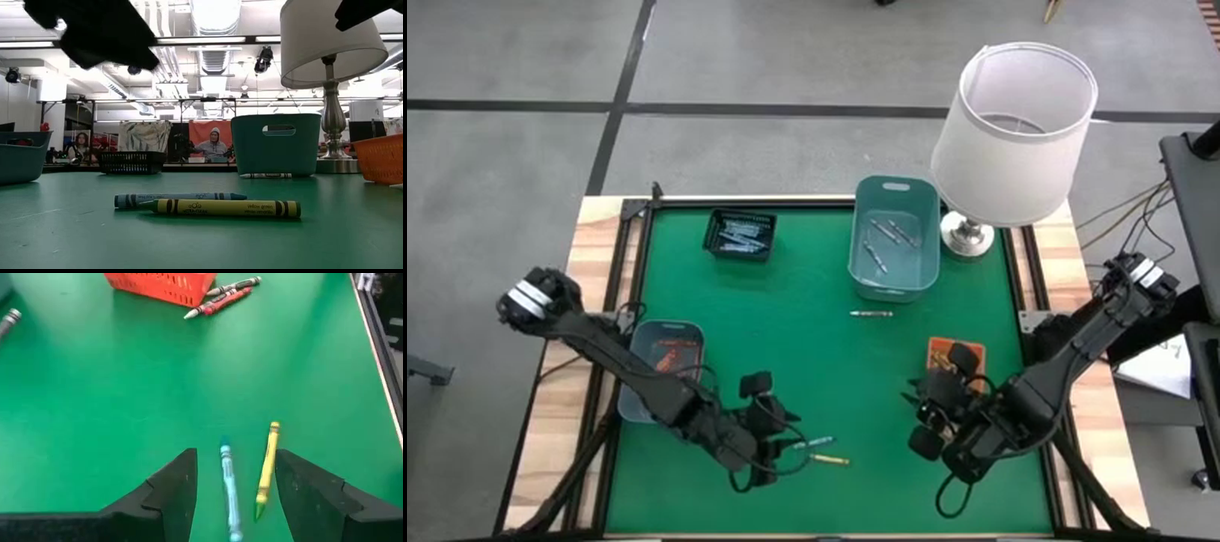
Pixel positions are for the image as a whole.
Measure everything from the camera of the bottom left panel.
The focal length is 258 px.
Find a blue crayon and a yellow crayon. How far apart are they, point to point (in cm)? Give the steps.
Blue crayon: at (228, 492), depth ≈ 20.9 cm
Yellow crayon: at (266, 467), depth ≈ 22.1 cm
Difference across the image ≈ 3.7 cm
Depth difference = 22.1 − 20.9 = 1.2 cm
Distance = √(difference across the image² + depth difference²) = √(3.7² + 1.2²) = 3.9 cm
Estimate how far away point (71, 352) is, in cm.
28.2
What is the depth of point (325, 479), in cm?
7.6
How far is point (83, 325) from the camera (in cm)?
30.6
